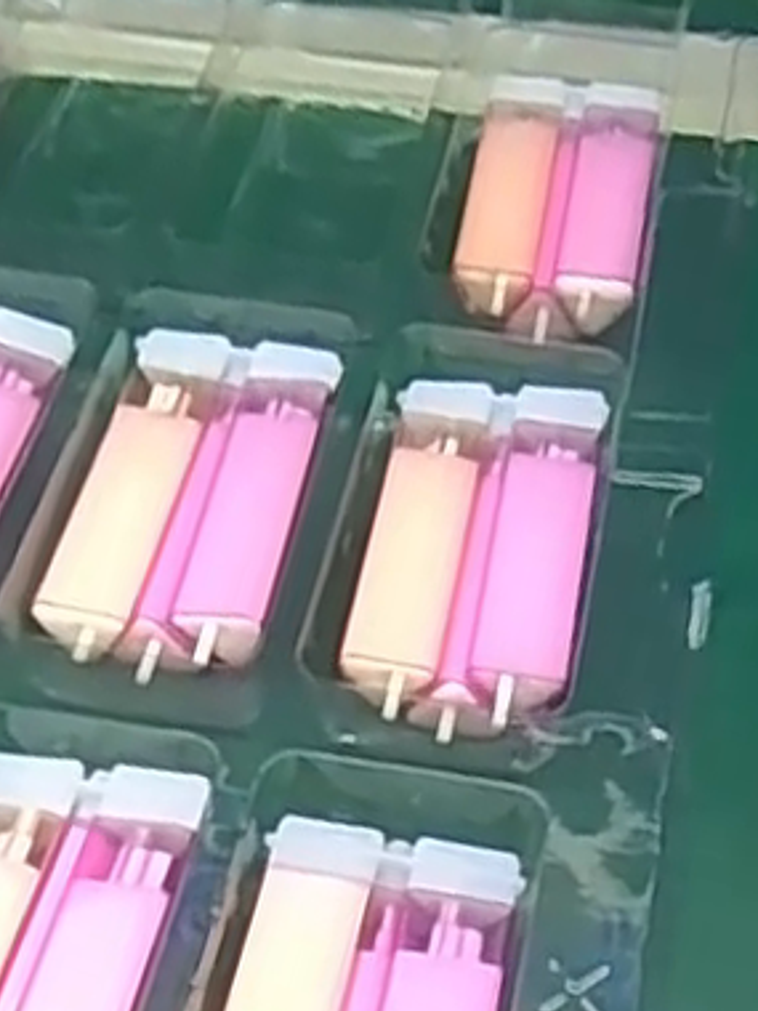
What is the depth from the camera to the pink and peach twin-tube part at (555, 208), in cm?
35.2
